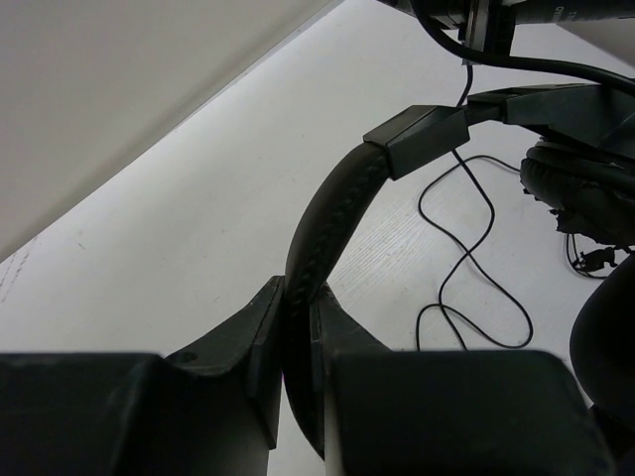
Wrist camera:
> Calculate the distance from point (261, 333) to point (342, 44). [metres]
roughly 0.682 m
> Distance from the earcup at (585, 188) to point (382, 400), in metres?
roughly 0.115 m
